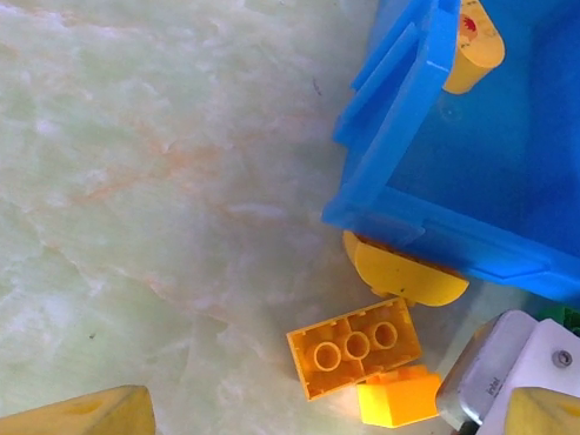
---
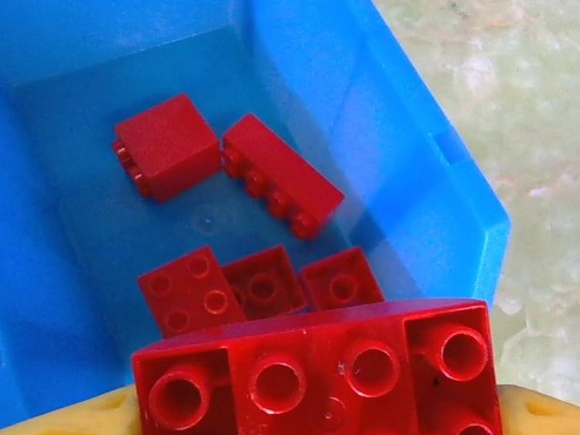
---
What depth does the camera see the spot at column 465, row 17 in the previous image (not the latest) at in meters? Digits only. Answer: 0.287
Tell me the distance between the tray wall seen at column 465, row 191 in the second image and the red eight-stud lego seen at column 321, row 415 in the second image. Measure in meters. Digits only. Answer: 0.093
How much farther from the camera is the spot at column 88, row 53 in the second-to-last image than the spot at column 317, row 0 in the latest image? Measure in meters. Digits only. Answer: 0.065
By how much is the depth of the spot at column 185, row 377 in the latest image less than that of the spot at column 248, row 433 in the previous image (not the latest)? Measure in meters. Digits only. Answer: 0.138
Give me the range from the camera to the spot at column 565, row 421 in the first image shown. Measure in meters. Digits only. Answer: 0.070
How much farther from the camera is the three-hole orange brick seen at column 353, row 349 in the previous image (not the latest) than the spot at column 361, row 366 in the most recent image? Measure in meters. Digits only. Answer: 0.143
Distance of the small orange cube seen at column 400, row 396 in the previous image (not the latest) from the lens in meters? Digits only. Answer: 0.205
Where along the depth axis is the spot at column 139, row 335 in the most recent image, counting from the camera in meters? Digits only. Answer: 0.222
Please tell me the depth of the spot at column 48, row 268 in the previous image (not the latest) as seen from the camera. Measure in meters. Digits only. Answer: 0.211
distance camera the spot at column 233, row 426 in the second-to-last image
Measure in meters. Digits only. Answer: 0.211
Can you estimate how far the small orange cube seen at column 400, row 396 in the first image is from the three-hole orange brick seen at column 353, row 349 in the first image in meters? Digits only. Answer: 0.031
